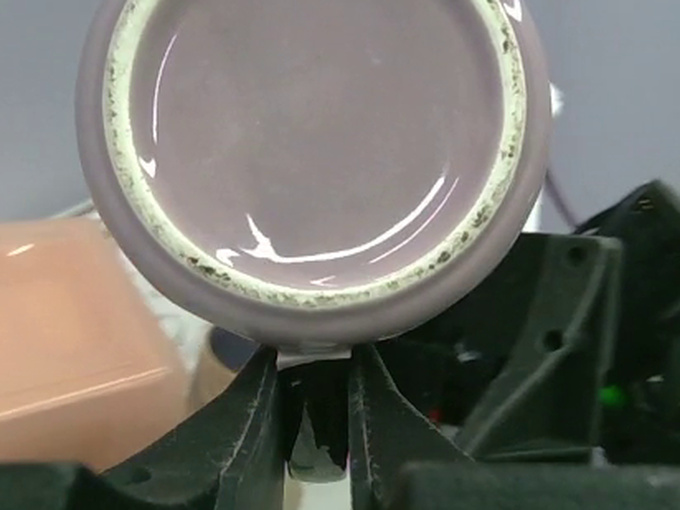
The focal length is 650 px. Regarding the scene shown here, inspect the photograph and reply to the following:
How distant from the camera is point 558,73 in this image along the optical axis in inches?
26.61

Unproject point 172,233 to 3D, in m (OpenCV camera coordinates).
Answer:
(-0.029, -0.004, 0.112)

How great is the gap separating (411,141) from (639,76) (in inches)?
24.55

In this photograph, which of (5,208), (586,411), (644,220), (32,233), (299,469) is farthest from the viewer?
(5,208)

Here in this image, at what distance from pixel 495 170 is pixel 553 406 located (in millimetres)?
138

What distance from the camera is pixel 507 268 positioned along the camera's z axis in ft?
0.852

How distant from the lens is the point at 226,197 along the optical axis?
0.383 feet

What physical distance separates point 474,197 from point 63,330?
38.7 cm

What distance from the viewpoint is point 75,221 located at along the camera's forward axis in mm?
525

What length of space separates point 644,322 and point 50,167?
0.721 metres

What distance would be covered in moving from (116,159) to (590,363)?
0.581 ft

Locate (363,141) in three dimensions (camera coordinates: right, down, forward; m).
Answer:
(0.004, -0.020, 0.116)

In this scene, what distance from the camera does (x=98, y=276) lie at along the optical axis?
486 millimetres

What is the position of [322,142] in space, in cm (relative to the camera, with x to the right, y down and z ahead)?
(-0.3, -2.0, 11.6)

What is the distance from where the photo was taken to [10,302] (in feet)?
1.427

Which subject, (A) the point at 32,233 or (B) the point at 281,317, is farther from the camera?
(A) the point at 32,233

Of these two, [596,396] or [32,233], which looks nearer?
[596,396]

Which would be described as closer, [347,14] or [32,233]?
[347,14]

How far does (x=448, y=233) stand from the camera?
0.112 m

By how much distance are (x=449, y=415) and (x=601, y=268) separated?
0.100 meters

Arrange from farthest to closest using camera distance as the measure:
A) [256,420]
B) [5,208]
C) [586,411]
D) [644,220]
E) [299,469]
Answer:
[5,208]
[644,220]
[586,411]
[299,469]
[256,420]

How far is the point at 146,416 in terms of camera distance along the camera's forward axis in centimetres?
44.3

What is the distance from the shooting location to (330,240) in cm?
11.6
